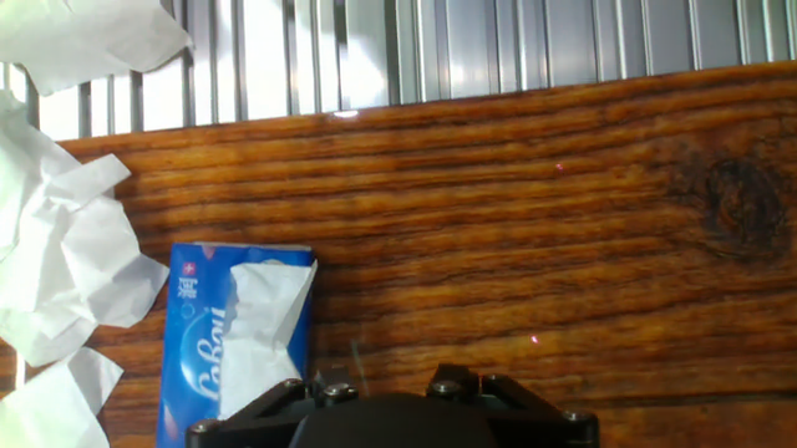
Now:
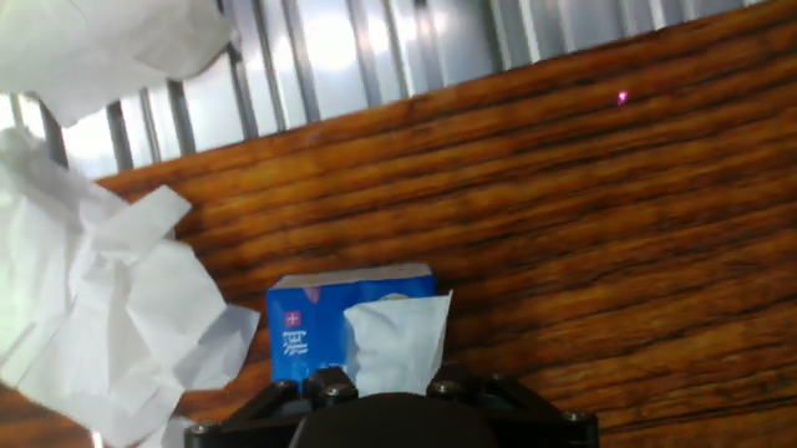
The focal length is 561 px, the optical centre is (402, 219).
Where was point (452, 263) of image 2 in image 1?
[331, 252]
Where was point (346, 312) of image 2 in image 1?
[232, 269]
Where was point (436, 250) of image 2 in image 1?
[323, 239]
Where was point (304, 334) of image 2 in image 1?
[196, 282]
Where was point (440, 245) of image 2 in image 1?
[322, 237]
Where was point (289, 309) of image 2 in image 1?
[187, 260]
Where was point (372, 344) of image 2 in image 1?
[250, 298]
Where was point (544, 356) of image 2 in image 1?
[398, 335]
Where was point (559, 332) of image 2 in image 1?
[411, 316]
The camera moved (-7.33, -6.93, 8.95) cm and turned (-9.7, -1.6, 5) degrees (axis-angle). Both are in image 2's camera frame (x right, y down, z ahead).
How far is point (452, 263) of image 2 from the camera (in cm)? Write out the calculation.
In image 1: (331, 252)
Lens distortion: small
With the camera's turn undone = (331, 252) rotated by (9.7, 1.6, -5) degrees = (346, 162)
Parallax in x = 346 - 452 = -106 px
Pixels from centre = 346 - 402 = -56 px
Depth = (focal length * move right - pixels from centre * move ahead) / parallax = (561 * (-7.33) - (-56) * 8.95) / (-106) = (-4112.13 - (-501.2)) / (-106) = -3610.93 / (-106) = 34.1 cm
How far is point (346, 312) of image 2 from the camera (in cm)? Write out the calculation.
In image 1: (232, 269)
Lens distortion: small
With the camera's turn undone = (232, 269) rotated by (9.7, 1.6, -5) degrees = (250, 188)
Parallax in y = 188 - 312 = -124 px
Pixels from centre = 188 - 219 = -31 px
Depth = (focal length * move down - pixels from centre * move ahead) / parallax = (561 * (-6.93) - (-31) * 8.95) / (-124) = (-3887.73 - (-277.45)) / (-124) = -3610.28 / (-124) = 29.1 cm
